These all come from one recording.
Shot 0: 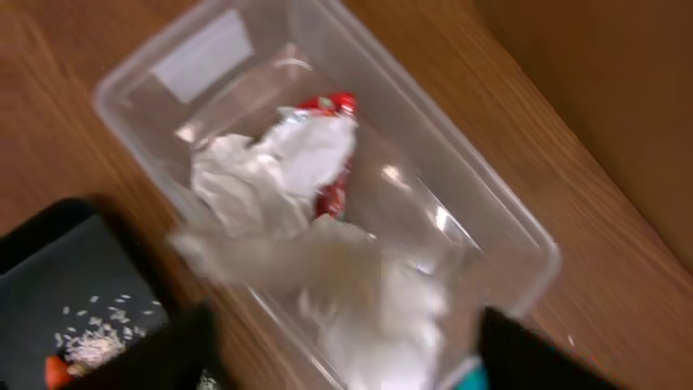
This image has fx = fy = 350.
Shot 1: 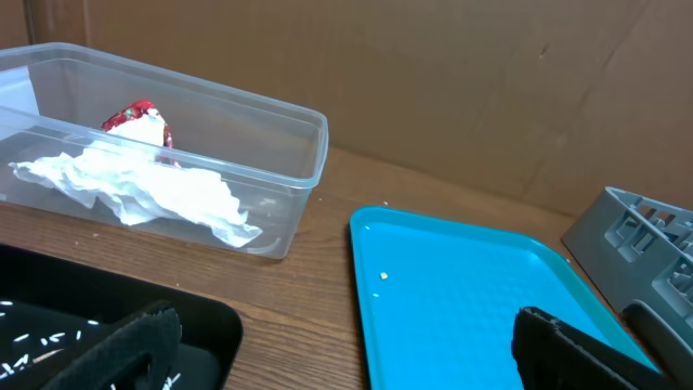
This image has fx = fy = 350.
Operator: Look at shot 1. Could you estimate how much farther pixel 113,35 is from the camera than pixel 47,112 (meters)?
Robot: 0.167
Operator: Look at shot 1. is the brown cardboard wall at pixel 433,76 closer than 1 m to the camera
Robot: yep
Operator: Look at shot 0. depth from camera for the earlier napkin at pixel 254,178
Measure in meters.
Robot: 0.303
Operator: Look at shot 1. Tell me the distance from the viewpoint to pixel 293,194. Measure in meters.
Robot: 0.288
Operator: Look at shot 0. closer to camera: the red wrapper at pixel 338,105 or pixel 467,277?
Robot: red wrapper at pixel 338,105
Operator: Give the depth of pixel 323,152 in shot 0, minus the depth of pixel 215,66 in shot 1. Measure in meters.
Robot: -0.254
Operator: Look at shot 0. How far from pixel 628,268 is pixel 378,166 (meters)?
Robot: 0.286
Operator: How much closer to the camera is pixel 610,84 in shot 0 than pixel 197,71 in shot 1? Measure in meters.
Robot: 0.263
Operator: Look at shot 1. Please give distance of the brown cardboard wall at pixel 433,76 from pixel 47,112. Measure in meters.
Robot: 0.502
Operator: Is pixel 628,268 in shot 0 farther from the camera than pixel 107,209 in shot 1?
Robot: yep
